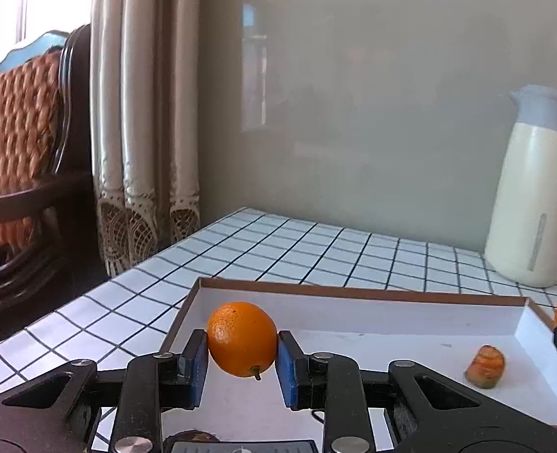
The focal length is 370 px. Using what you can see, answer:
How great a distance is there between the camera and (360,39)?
0.542 metres

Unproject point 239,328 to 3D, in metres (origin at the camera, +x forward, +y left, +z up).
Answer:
(0.137, 0.015, -0.039)

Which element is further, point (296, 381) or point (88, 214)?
point (88, 214)

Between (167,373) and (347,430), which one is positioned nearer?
(347,430)

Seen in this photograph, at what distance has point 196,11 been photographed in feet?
1.869

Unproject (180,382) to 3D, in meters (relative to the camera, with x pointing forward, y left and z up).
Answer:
(0.096, 0.027, -0.044)

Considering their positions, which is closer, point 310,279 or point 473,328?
point 473,328

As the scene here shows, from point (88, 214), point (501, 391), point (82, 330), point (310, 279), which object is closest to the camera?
point (501, 391)

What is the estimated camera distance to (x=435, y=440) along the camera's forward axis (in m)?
0.058

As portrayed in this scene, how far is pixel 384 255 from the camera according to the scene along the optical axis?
509mm

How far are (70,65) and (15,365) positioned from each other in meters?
0.616

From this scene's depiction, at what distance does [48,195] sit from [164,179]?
0.225 m

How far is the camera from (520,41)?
440mm

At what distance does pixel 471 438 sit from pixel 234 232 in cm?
51.7

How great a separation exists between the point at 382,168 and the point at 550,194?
0.278 meters

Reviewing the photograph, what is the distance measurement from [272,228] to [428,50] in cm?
38.8

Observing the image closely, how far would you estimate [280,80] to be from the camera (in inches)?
24.13

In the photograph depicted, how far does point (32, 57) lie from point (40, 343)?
30.63 inches

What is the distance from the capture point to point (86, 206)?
669 mm

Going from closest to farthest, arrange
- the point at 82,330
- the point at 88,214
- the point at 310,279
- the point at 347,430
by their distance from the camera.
the point at 347,430
the point at 82,330
the point at 310,279
the point at 88,214

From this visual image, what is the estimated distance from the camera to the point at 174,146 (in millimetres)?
624

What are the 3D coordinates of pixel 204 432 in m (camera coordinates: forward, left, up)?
(0.203, 0.044, -0.129)

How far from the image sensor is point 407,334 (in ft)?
1.044
